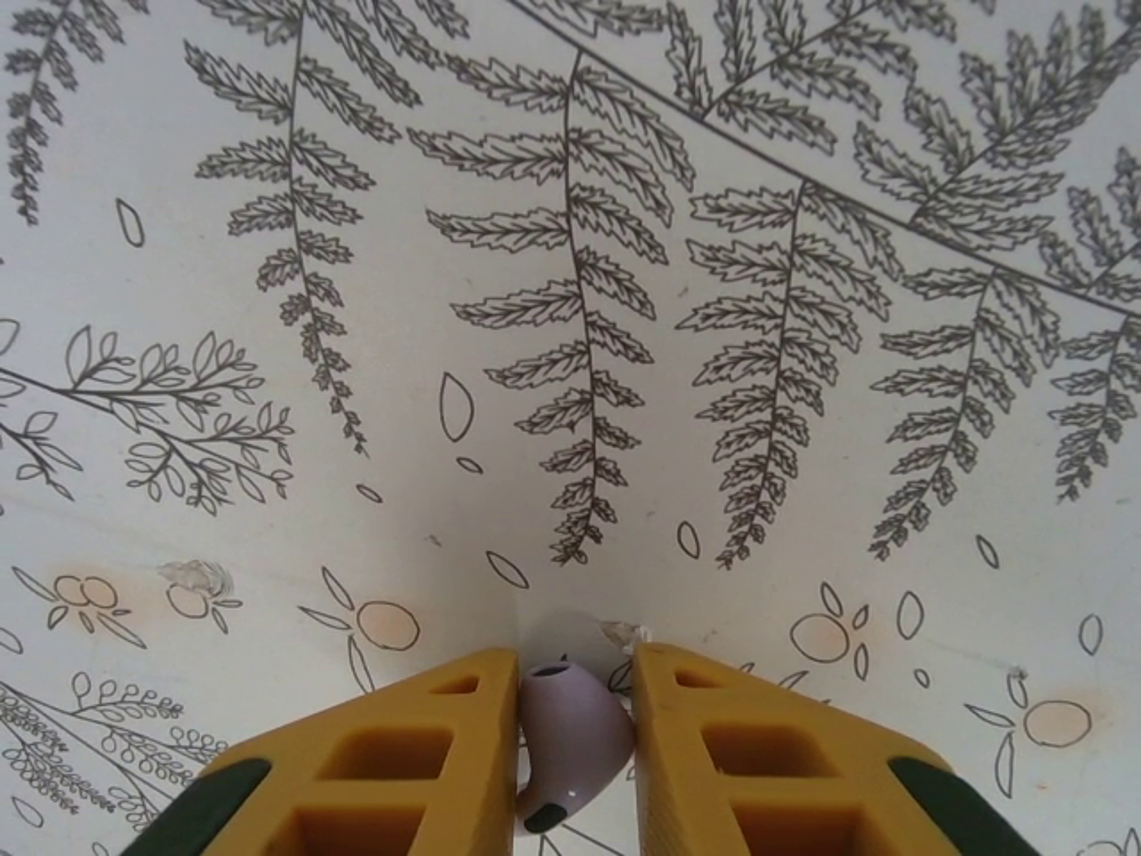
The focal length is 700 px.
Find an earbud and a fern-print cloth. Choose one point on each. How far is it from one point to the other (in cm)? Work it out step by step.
Earbud: pixel (574, 749), depth ≈ 8.5 cm
Fern-print cloth: pixel (571, 268), depth ≈ 7.4 cm
Offset in the image plane ≈ 5.6 cm
Depth offset = 8.5 - 7.4 = 1.1 cm
Total distance = √(offset in the image plane² + depth offset²) = √(5.6² + 1.1²) = 5.7 cm
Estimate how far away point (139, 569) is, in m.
0.09
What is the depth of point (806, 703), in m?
0.07
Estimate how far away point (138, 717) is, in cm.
10.4
